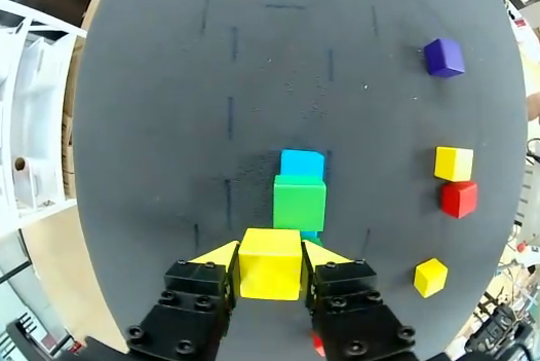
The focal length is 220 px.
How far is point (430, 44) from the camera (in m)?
0.14
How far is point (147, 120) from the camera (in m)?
0.18
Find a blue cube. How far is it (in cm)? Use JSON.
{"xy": [302, 164], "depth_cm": 14.9}
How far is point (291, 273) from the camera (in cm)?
9.3
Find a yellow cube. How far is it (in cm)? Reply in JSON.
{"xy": [270, 262], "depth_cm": 9.3}
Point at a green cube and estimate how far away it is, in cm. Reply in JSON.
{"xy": [300, 203], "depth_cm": 12.3}
